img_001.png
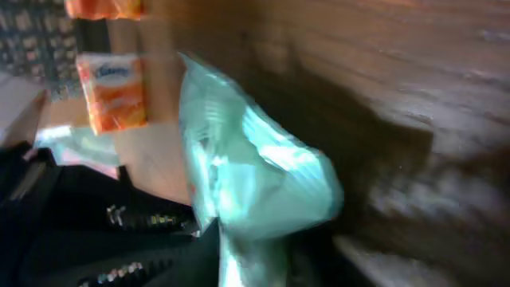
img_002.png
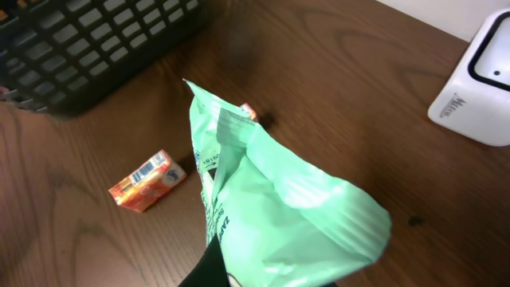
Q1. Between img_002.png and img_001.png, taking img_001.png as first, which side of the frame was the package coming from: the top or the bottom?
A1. The top.

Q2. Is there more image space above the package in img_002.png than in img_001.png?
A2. Yes.

